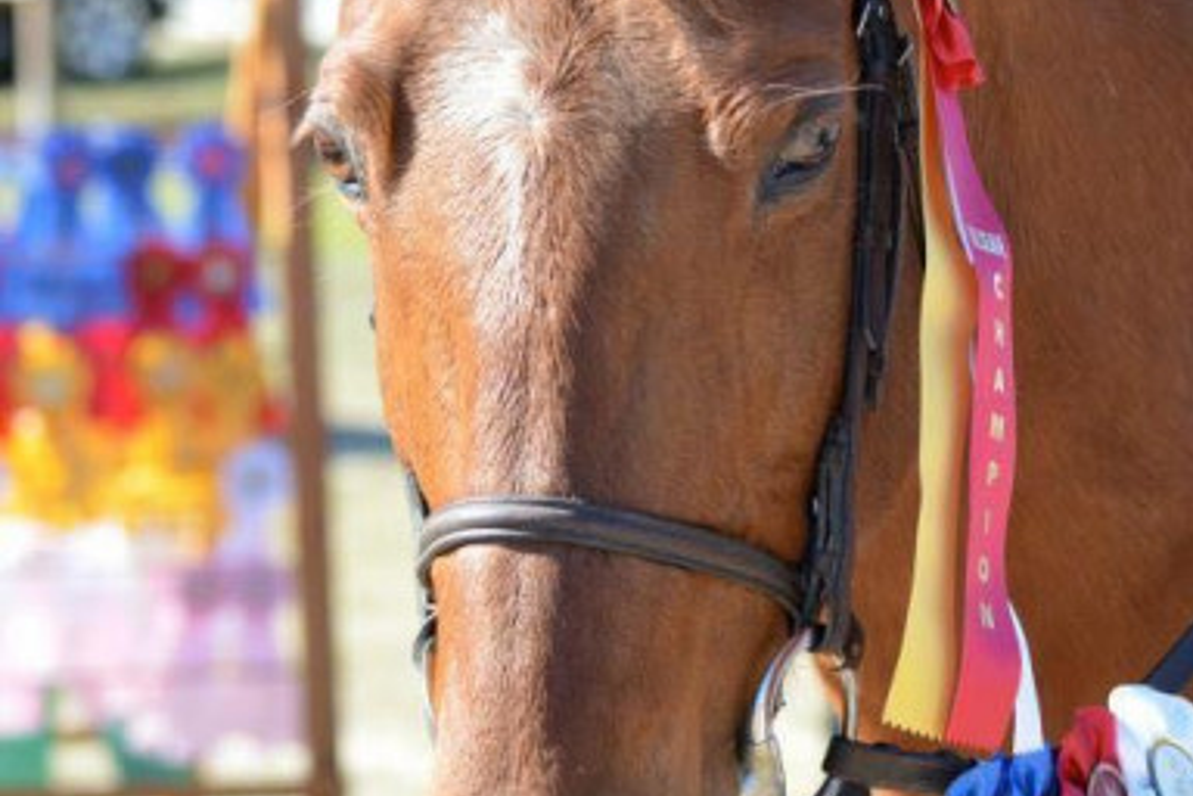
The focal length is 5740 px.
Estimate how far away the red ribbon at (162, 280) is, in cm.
1206.2
